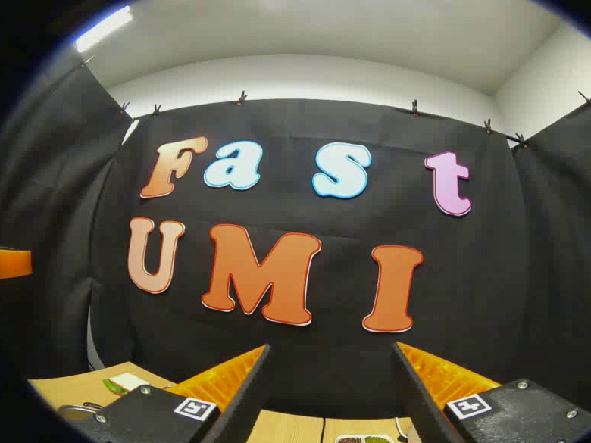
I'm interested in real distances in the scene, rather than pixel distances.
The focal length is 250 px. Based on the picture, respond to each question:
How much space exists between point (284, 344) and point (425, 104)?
145.1 cm

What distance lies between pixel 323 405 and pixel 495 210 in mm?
949

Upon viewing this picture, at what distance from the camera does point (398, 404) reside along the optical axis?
1.734ft

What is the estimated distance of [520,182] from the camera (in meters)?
0.700

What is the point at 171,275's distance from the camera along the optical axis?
2.428 ft

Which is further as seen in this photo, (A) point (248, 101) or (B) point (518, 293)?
(A) point (248, 101)

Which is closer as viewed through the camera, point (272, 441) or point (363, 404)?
point (272, 441)

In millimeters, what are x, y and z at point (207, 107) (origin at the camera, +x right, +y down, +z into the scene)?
(-403, -592, 965)

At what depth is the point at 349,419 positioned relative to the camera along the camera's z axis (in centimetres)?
53.3

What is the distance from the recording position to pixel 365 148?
0.787 m

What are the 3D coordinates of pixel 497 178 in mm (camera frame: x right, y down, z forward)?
(747, -228, 713)

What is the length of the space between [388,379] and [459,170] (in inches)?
32.59

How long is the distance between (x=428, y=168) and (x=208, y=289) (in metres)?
0.838

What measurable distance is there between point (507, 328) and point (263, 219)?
92.3 centimetres

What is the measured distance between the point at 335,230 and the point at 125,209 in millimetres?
830

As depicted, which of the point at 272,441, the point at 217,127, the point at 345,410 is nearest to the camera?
the point at 272,441

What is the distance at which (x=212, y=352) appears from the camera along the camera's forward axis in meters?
0.649

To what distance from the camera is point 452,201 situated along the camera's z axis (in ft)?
2.290

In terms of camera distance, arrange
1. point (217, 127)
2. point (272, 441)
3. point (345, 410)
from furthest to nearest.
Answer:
point (217, 127) → point (345, 410) → point (272, 441)

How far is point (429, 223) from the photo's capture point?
684mm

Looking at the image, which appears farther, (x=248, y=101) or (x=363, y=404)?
(x=248, y=101)

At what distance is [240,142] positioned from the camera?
85.2 cm

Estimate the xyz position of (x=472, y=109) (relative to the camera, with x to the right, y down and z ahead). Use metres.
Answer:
(1.022, -0.847, 1.105)
